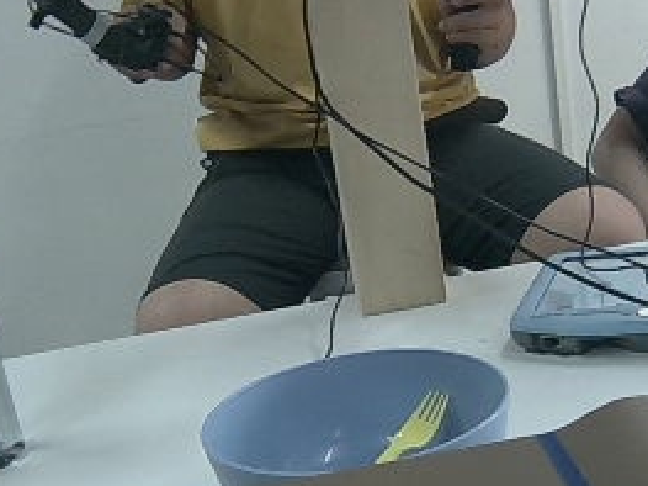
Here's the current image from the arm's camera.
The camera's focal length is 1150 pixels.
Let me know the depth of point (390,77).
A. 45.6 in
B. 85.5 in

A

Calculate the distance from point (390,176) to point (503,164).
A. 13.0 in
B. 7.1 in

A

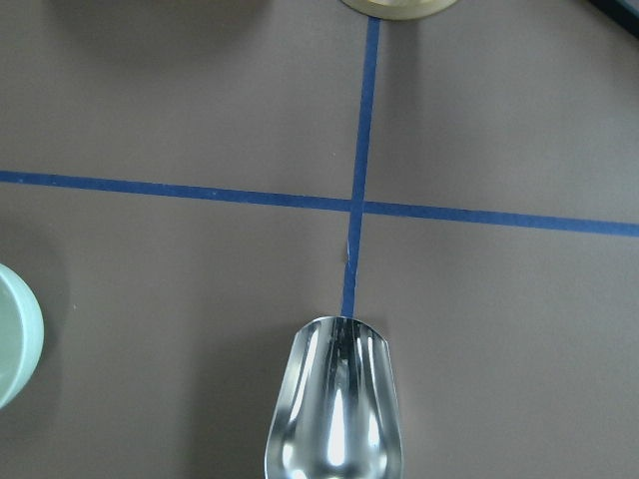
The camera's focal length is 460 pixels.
Let me know the depth of point (4,456).
A. 7.1 in
B. 14.9 in

B

Calculate the distance from point (97,416) to point (283,125).
A. 5.2 in
B. 16.5 in
C. 7.6 in
D. 11.2 in

D

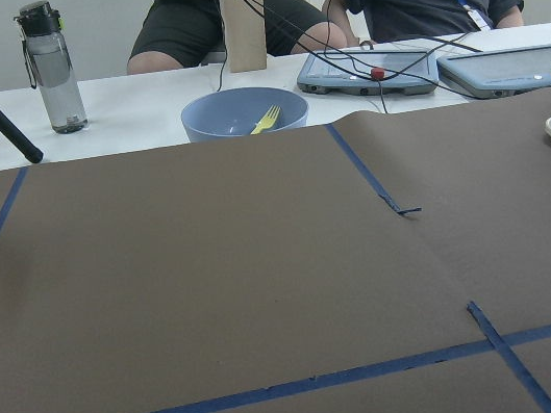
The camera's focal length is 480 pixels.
Let me know the depth of point (466,17).
A. 62.4 in
B. 33.4 in

A

Calculate the distance from point (459,89) to point (76,152).
A. 92.0 in
B. 63.2 in
C. 43.4 in
D. 29.8 in

D

